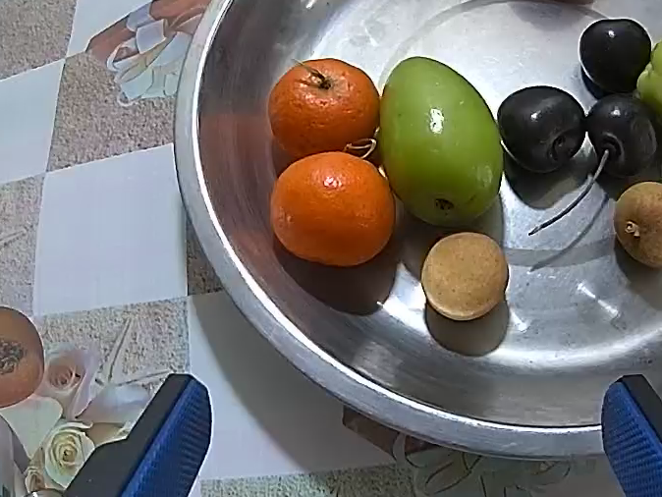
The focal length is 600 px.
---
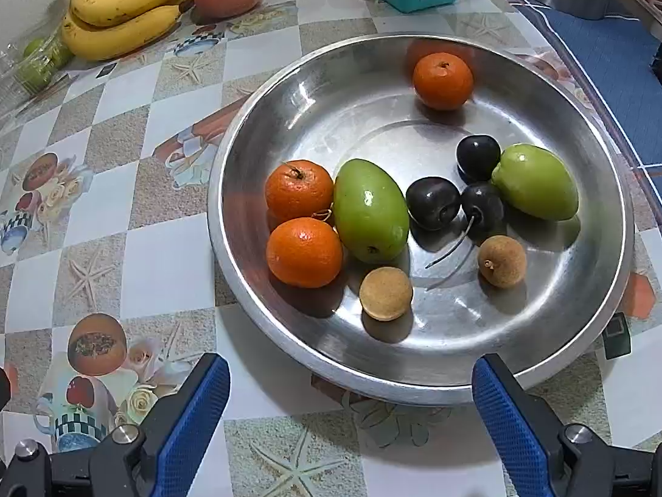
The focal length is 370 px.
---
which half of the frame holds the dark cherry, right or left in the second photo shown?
Right.
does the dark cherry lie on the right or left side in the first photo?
Right.
